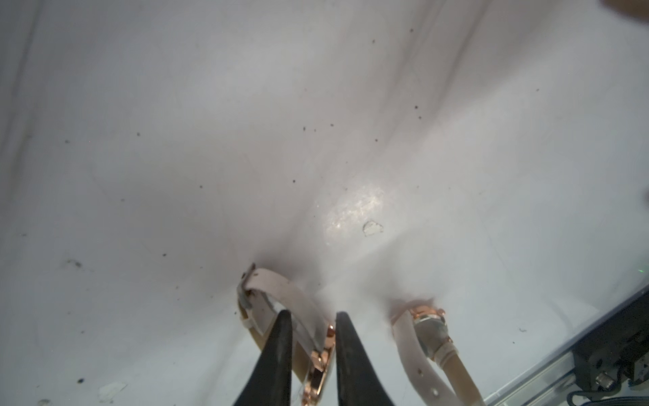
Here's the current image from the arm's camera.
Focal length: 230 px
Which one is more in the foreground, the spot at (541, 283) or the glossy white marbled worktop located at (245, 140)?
The glossy white marbled worktop located at (245, 140)
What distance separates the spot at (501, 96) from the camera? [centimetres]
10.3cm
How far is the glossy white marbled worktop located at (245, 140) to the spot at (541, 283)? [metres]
0.198m
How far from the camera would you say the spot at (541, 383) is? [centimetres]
18.7cm
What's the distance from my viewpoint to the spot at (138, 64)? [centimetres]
7.2cm
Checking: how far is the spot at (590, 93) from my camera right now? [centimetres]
11.4cm
